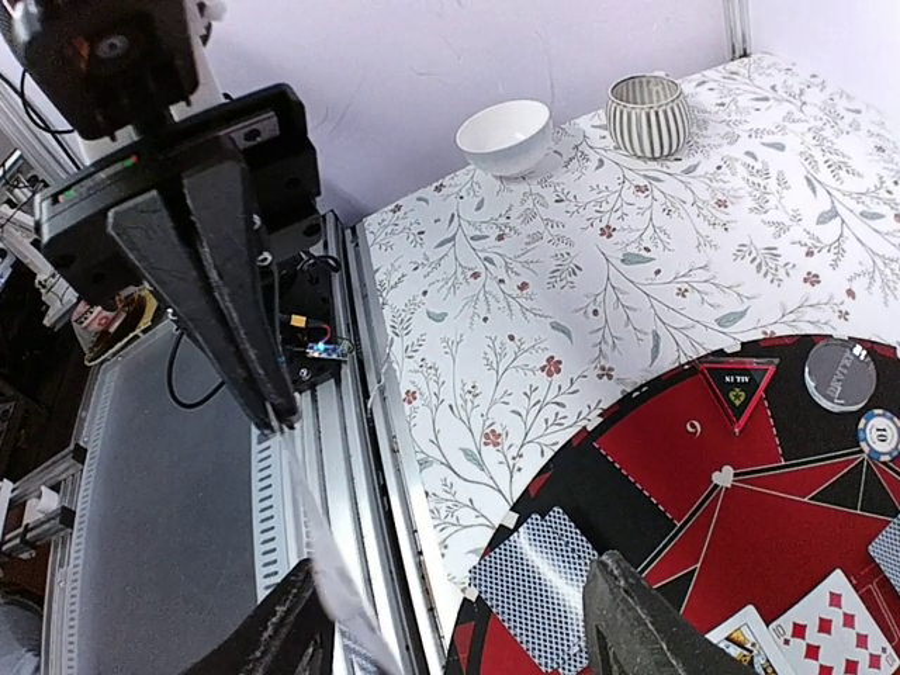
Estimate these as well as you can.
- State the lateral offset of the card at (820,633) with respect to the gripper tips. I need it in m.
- 0.221 metres to the right
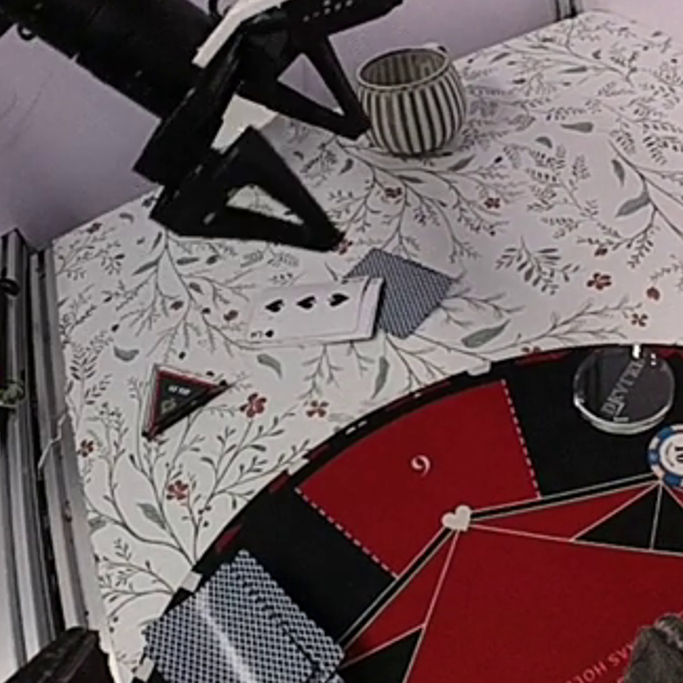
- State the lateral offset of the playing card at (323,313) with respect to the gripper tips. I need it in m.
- 0.027 metres to the left
